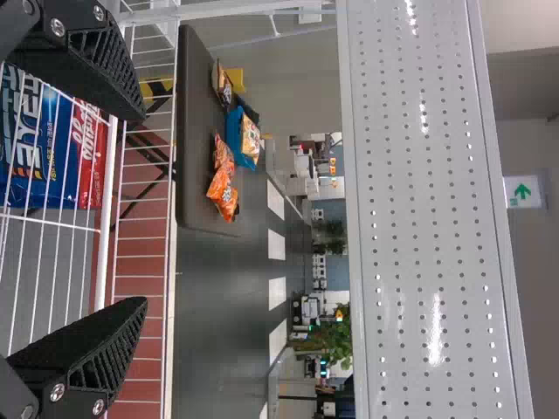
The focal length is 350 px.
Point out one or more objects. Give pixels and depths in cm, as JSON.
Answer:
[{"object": "perforated white panel", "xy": [428, 218], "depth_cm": 42.5}, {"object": "dark table", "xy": [196, 139], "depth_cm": 129.8}]

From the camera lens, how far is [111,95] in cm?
12.9

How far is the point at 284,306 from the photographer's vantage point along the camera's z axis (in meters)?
6.977

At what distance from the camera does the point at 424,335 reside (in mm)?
402

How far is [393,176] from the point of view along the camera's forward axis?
440 mm

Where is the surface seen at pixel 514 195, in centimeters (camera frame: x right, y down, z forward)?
(154.3, -7.7, 227.5)

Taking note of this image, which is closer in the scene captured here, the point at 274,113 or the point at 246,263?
the point at 274,113

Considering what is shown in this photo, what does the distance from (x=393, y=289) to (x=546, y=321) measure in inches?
94.26

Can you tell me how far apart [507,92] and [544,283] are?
1.234 meters

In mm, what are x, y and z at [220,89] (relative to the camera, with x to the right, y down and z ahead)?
(-271, -511, 1483)

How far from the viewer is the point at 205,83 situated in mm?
1411

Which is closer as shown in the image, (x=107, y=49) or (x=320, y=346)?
(x=107, y=49)

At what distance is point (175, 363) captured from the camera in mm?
2741

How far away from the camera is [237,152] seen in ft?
5.327

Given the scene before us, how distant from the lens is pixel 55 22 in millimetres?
92

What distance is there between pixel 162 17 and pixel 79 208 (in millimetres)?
318

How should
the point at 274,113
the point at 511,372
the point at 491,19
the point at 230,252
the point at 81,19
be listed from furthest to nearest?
the point at 230,252 → the point at 274,113 → the point at 491,19 → the point at 511,372 → the point at 81,19

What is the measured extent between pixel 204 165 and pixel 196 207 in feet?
0.629
